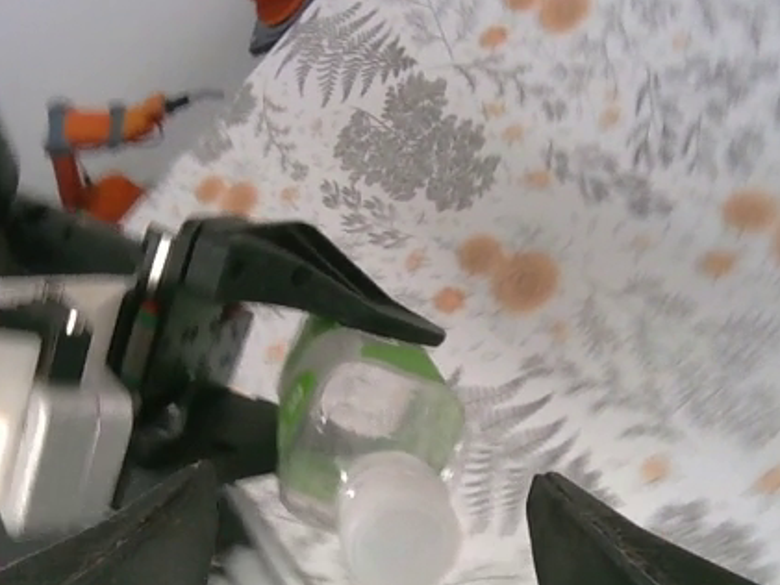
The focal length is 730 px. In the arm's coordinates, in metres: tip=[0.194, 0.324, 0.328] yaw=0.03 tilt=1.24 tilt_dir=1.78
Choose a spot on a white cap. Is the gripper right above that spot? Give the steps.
White cap: pixel (399, 524)
Going straight down, the gripper lands at: (458, 518)
Gap right in the picture ≈ -0.014 m
Gap up in the picture ≈ -0.002 m
Picture right, in the arm's axes = (cos(yaw), sin(yaw)) = (cos(0.03), sin(0.03)) = (1.000, 0.030)
Picture up, in the arm's axes = (-sin(yaw), cos(yaw)) = (-0.030, 1.000)
Move = gap right · picture right + gap up · picture up = -0.014 · (1.000, 0.030) + (-0.002) · (-0.030, 1.000) = (-0.014, -0.002) m
Goal = tip + move = (0.194, 0.324) + (-0.014, -0.002) = (0.180, 0.322) m
Distance to move = √((-0.014)² + (-0.002)²) = 0.014 m
Lined up (within 0.02 m)? 0.014 < 0.02, so yes
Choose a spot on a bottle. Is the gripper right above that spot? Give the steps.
Bottle: pixel (369, 417)
Going straight down, the gripper lands at: (458, 518)
Gap right in the picture ≈ -0.035 m
Gap up in the picture ≈ 0.037 m
Picture right, in the arm's axes = (cos(yaw), sin(yaw)) = (cos(0.03), sin(0.03)) = (1.000, 0.030)
Picture up, in the arm's axes = (-sin(yaw), cos(yaw)) = (-0.030, 1.000)
Move = gap right · picture right + gap up · picture up = -0.035 · (1.000, 0.030) + 0.037 · (-0.030, 1.000) = (-0.036, 0.036) m
Goal = tip + move = (0.194, 0.324) + (-0.036, 0.036) = (0.158, 0.360) m
Distance to move = √((-0.036)² + 0.036²) = 0.051 m
Lined up (within 0.02 m)? 0.051 ≥ 0.02, so no
